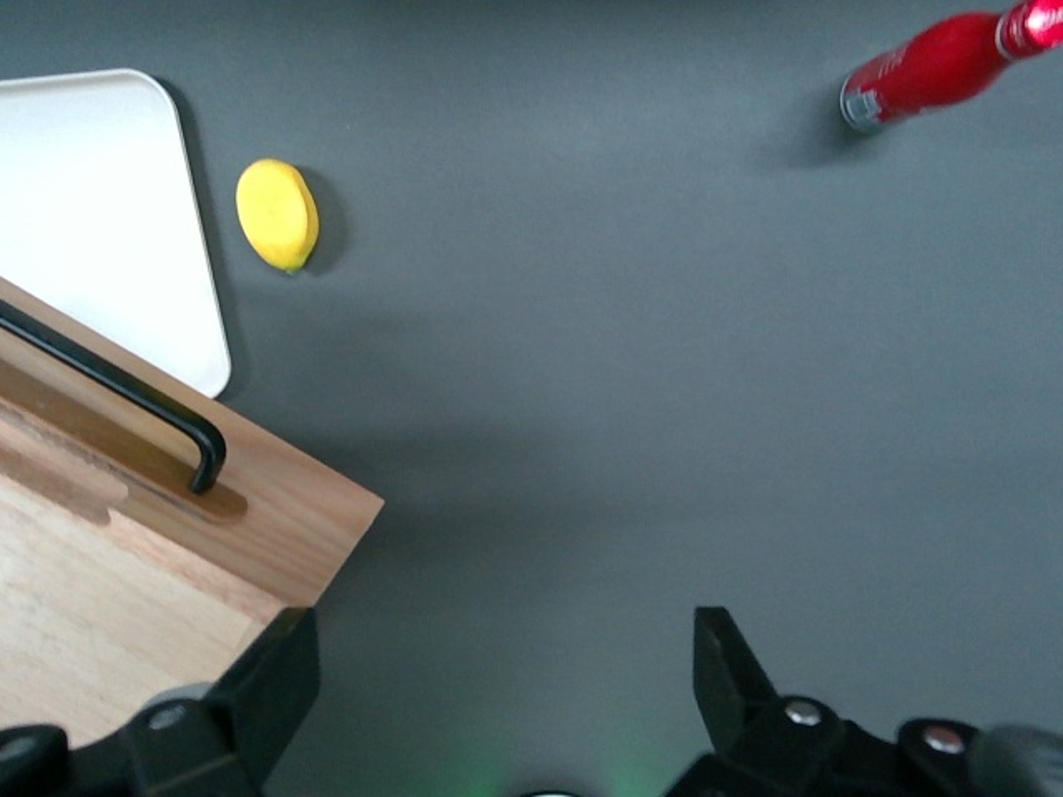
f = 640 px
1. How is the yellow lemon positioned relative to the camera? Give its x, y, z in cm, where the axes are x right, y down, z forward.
[-20.5, -15.5, 49.5]
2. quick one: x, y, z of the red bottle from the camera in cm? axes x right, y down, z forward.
[25.3, -20.8, 38.7]
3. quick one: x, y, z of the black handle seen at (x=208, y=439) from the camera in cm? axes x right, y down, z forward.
[-15.0, 1.8, 28.8]
